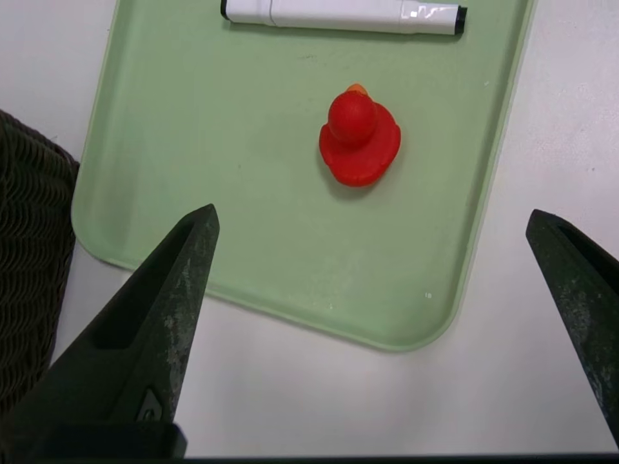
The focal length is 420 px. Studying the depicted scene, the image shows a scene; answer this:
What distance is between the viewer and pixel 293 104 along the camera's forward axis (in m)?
0.263

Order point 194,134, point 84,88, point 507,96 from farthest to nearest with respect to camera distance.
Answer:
point 84,88
point 194,134
point 507,96

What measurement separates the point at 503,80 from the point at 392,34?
0.071 metres

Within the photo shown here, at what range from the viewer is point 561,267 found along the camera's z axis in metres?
0.098

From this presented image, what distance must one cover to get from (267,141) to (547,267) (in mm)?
198

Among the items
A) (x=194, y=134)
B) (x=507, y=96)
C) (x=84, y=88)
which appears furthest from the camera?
(x=84, y=88)

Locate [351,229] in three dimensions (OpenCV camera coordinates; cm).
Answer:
(2.5, -0.2, 24.8)

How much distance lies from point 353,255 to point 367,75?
10.9cm

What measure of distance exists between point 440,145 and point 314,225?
8.8 cm

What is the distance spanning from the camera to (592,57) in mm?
208

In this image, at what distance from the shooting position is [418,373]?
23.4cm

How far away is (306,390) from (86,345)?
0.201 metres

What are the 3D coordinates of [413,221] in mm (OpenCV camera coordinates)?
(60, -6, 236)

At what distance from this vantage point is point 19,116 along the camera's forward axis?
1.136ft

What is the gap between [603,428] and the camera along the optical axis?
0.657ft

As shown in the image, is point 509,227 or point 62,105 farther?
point 62,105

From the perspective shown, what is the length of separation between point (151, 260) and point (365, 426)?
0.640 feet

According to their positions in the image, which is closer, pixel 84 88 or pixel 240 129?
pixel 240 129

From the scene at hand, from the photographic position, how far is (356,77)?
0.250m

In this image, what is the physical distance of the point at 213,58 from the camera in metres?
0.284

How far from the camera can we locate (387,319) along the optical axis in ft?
0.784

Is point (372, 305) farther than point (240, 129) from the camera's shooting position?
No

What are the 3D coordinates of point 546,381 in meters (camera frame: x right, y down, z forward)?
(0.127, 0.080, 0.211)
